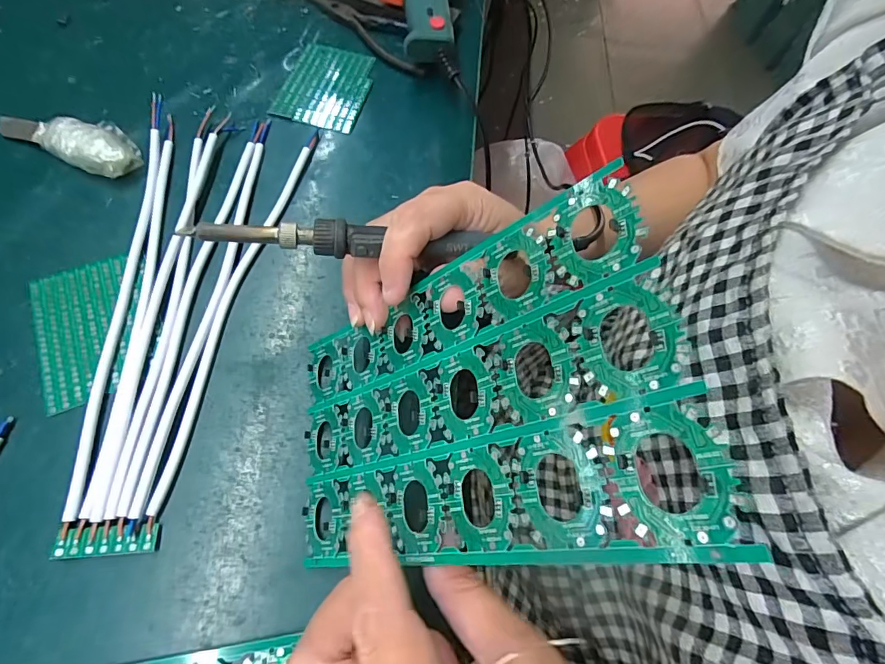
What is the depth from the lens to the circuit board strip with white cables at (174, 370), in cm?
29.9
